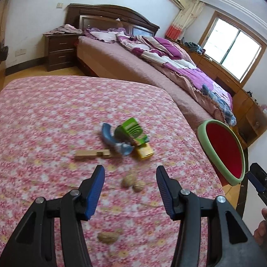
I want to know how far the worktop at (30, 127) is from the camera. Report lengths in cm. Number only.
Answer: 17.9
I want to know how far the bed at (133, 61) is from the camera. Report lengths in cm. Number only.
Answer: 93.2
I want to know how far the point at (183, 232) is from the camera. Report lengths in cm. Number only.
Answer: 4.4
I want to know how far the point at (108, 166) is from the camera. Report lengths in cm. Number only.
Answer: 19.2
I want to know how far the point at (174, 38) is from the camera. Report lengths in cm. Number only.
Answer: 248.9
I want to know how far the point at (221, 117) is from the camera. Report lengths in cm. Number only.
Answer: 65.1
